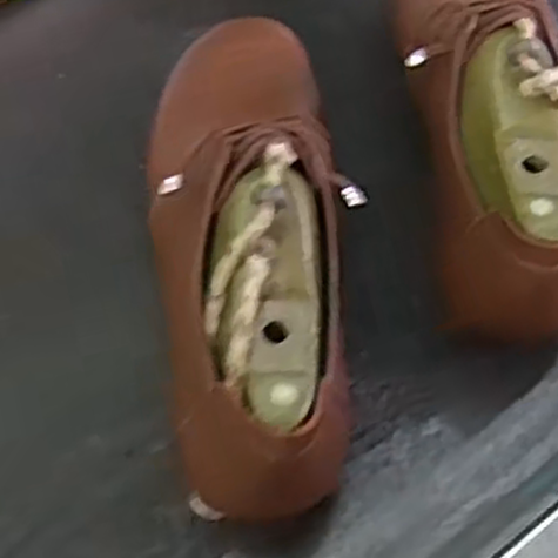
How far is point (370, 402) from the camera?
0.393 metres

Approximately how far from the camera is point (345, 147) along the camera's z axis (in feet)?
1.568

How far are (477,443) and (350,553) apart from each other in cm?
6.9

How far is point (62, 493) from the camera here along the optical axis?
36.9 cm

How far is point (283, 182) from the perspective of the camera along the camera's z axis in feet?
1.078

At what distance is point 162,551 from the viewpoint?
0.357m

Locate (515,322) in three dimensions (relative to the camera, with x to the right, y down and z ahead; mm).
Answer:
(95, 17, 374)

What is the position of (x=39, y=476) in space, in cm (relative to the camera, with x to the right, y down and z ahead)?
(-9.7, 7.9, 37.2)

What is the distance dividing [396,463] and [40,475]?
14.4 cm

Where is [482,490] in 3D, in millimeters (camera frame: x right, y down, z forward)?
(78, 81, 365)

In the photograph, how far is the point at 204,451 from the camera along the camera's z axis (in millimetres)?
342

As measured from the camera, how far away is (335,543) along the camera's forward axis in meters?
0.360

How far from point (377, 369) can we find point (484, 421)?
0.048 meters

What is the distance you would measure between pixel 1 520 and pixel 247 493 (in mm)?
103

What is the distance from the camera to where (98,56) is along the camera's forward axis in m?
0.491

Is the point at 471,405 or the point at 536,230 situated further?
the point at 471,405

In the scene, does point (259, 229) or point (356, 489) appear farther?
point (356, 489)

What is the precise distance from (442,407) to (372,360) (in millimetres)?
35

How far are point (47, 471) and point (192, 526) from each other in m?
0.064

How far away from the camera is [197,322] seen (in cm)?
34.1
